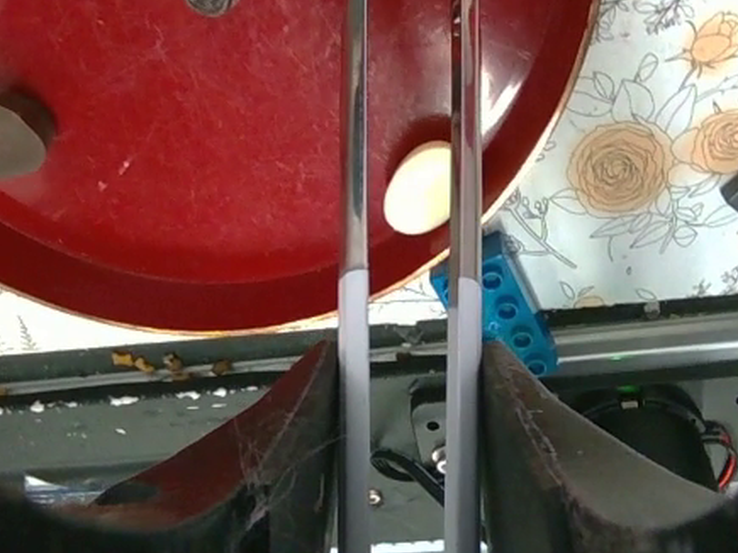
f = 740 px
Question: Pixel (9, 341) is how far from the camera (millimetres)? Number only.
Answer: 364

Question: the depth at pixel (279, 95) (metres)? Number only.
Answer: 0.274

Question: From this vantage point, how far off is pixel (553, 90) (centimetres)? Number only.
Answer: 24.0

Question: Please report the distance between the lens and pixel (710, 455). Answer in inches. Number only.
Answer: 13.3

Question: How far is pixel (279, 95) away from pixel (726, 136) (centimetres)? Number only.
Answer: 16.8

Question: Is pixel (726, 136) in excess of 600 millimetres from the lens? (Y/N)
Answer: N

